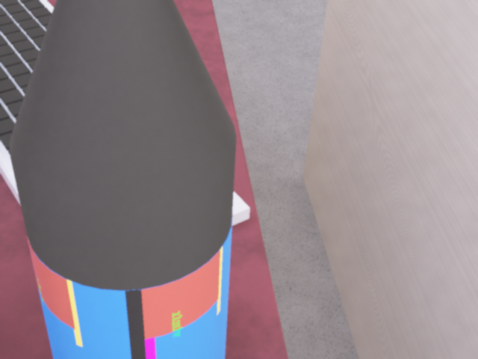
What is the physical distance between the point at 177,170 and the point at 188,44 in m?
0.038

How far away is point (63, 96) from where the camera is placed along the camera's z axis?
19.3cm

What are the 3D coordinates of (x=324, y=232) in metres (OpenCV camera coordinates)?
(0.188, 0.116, 1.477)

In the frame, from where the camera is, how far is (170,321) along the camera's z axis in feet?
0.785

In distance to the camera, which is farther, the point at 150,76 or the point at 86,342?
the point at 86,342

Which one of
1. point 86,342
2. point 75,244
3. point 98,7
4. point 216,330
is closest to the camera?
point 98,7

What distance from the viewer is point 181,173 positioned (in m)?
0.204

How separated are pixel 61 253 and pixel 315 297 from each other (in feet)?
3.905

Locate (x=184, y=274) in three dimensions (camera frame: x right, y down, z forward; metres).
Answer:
(-0.018, 0.032, 0.228)

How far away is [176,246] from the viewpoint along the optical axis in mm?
217

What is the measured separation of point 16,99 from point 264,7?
1949 millimetres

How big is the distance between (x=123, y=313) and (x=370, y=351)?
3.368 ft

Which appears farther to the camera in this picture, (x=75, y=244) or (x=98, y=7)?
(x=75, y=244)

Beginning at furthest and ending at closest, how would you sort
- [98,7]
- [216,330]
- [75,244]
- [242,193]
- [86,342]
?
[242,193] > [216,330] > [86,342] > [75,244] > [98,7]

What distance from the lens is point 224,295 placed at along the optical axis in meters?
0.264

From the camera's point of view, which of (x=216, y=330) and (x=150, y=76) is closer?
(x=150, y=76)

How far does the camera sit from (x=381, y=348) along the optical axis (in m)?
1.129

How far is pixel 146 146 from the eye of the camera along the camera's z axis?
0.196 m

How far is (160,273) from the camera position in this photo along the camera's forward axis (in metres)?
0.222

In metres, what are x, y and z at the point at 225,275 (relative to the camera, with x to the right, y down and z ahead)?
(-0.005, 0.037, 0.256)

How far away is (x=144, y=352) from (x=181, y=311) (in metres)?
0.022

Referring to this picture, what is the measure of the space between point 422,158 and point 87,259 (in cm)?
76.9

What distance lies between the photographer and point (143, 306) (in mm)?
229
